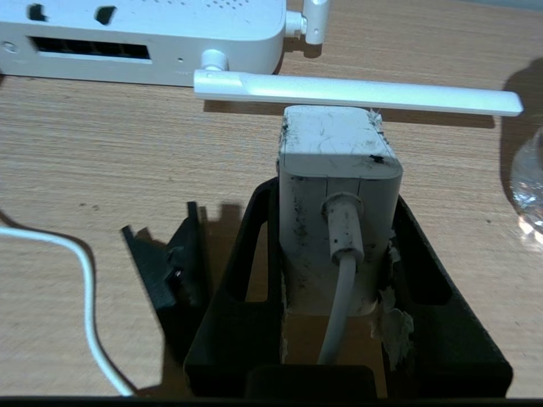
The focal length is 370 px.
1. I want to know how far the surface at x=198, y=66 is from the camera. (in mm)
About 185 mm from the camera.
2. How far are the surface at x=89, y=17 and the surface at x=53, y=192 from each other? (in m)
About 0.080 m.
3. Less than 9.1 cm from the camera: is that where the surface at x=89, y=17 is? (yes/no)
no
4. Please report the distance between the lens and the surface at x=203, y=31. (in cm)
Estimated at 17.1 cm.
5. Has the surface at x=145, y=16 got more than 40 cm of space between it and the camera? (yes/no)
no
